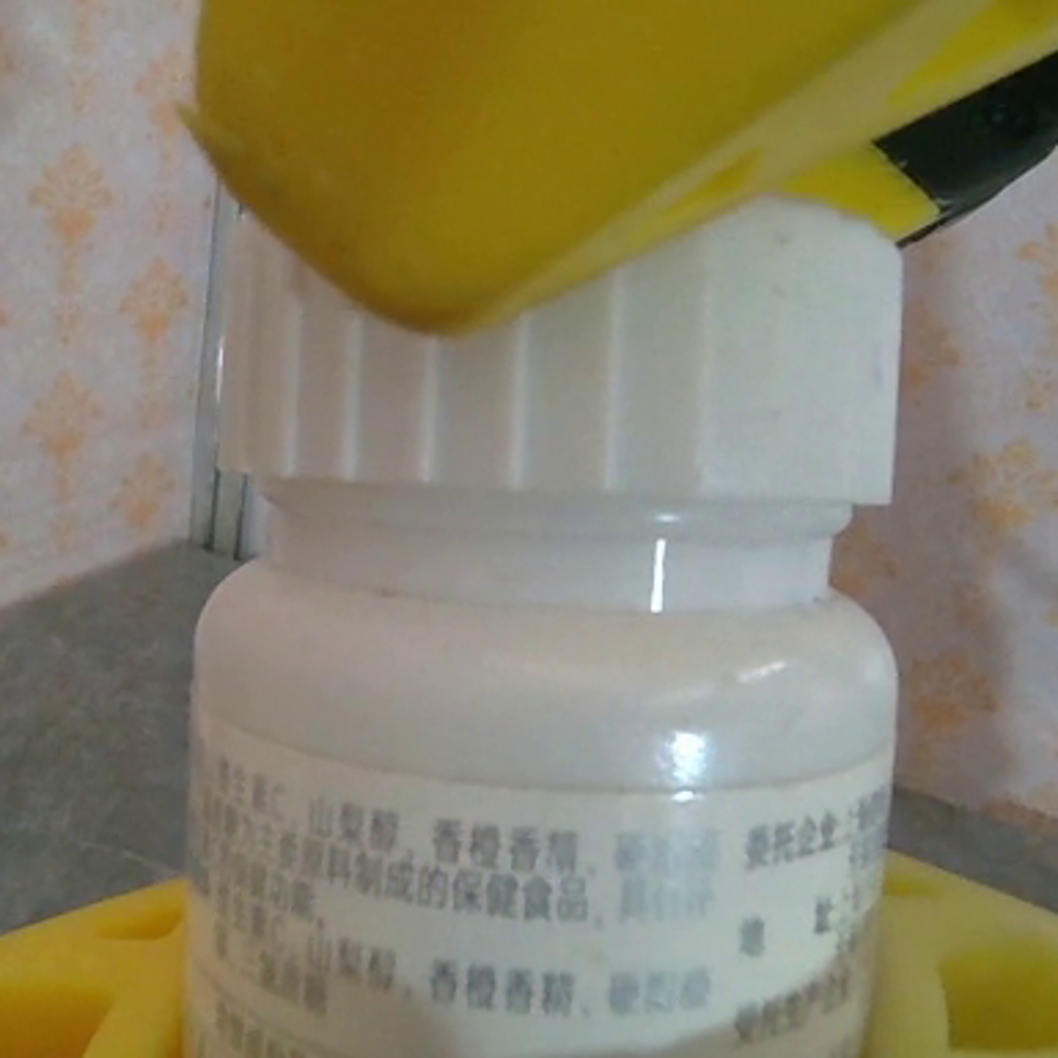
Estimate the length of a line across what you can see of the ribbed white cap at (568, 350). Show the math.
Actual span ≈ 3.9 cm
Edge pixels: (229, 350), (897, 350)
Span in the image = 897 - 229 = 668 px
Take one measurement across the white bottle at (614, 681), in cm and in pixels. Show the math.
Actual span ≈ 4.1 cm
Edge pixels: (200, 676), (895, 685)
Span in the image = √((895 - 200)² + (685 - 676)²) = 695 px
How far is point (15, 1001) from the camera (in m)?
0.069
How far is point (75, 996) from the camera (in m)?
0.069
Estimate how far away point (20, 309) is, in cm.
56.7
